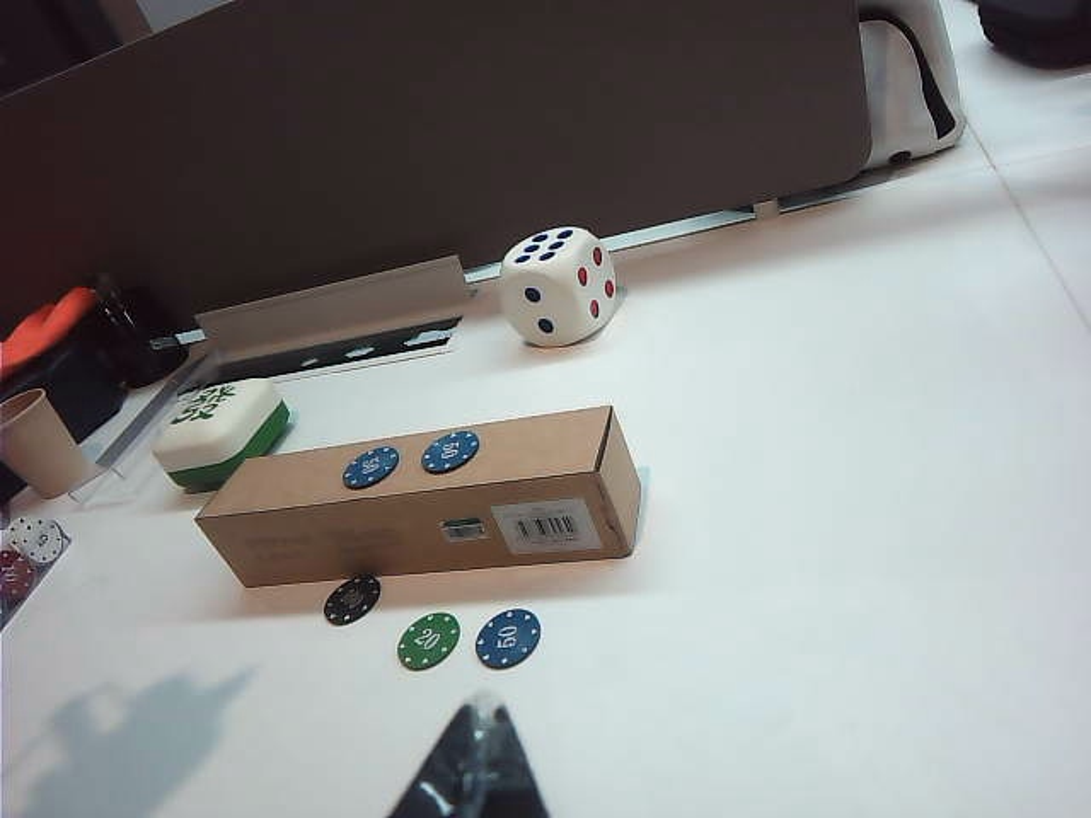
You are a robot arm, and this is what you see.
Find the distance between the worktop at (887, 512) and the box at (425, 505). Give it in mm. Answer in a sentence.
I get 266 mm.
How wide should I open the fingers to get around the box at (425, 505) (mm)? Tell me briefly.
roughly 92 mm
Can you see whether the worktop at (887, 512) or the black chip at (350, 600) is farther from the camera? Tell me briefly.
Farther: the black chip
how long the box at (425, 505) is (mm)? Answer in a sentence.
I make the box at (425, 505) about 301 mm.
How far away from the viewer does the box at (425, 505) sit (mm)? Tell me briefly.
Roughly 475 mm from the viewpoint.
